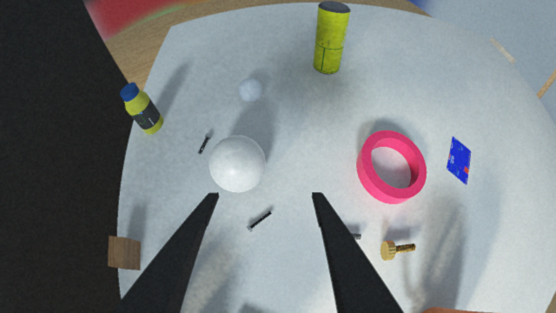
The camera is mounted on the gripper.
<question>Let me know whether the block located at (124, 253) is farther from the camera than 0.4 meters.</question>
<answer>nope</answer>
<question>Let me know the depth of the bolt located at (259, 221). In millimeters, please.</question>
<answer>228</answer>
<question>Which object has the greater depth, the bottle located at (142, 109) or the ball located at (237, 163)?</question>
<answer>bottle</answer>
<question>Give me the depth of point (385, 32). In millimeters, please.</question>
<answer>469</answer>
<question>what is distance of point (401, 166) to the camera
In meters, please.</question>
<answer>0.261</answer>
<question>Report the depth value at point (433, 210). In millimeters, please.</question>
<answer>224</answer>
